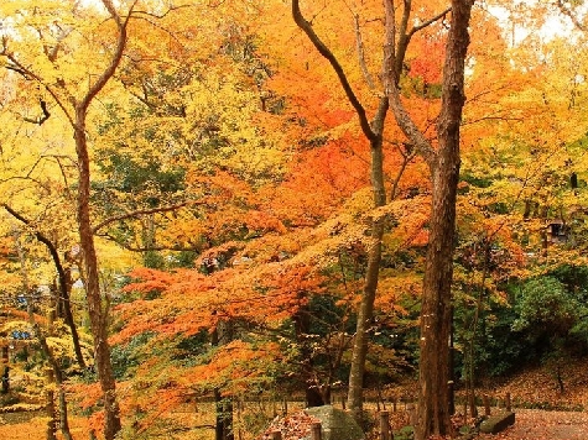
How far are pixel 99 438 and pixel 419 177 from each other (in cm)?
1139

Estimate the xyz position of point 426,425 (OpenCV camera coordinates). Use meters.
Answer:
(2.25, 3.50, 10.21)

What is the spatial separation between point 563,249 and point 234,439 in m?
12.5

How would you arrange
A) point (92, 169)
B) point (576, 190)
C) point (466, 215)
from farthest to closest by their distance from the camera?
point (576, 190) → point (92, 169) → point (466, 215)

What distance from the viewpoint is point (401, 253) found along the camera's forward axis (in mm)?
15340

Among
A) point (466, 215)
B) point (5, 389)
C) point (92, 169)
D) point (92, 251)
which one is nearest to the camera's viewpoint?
point (92, 251)

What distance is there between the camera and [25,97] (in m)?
13.5

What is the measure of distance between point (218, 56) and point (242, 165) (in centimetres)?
448

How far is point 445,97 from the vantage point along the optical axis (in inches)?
417

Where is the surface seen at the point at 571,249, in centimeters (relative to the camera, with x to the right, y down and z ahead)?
(942, 98, 2032)

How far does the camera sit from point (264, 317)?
1203 cm

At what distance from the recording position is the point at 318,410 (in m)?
9.68

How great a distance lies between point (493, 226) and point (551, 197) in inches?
237

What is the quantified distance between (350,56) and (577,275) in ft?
37.2

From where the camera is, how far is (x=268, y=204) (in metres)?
12.9

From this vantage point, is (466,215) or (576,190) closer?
(466,215)

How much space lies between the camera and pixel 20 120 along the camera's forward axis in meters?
13.8

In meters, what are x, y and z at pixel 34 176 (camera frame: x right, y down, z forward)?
(-5.31, -0.88, 13.31)

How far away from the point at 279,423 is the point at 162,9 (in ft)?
26.1

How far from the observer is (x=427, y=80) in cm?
1573

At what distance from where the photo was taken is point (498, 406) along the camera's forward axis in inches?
731

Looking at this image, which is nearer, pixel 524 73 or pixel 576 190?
pixel 524 73
